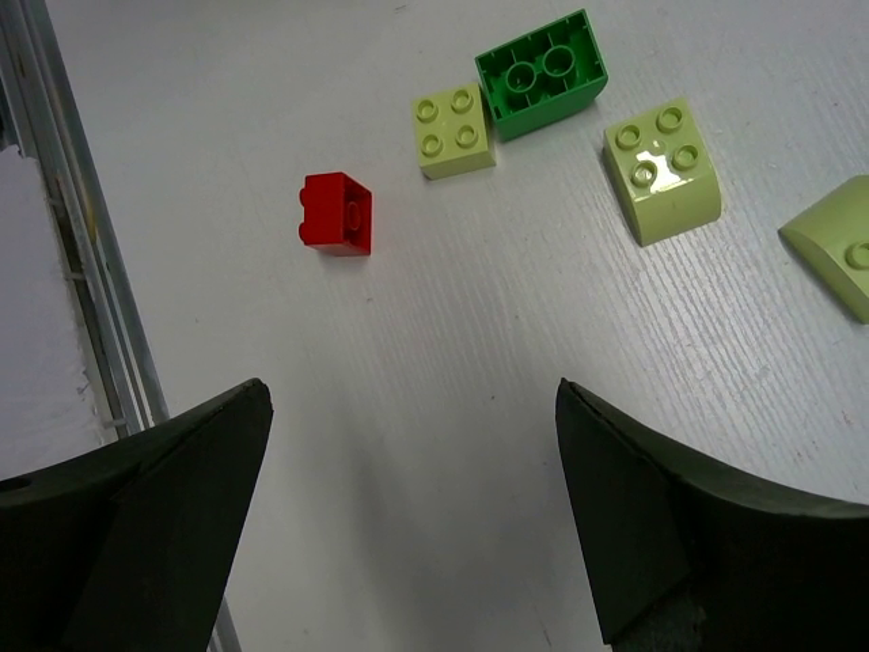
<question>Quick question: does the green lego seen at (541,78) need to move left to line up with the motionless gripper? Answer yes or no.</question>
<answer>Yes.</answer>
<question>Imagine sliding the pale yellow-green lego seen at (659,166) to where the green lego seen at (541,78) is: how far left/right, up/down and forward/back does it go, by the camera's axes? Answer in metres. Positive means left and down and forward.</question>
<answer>(0.042, -0.043, 0.017)</answer>
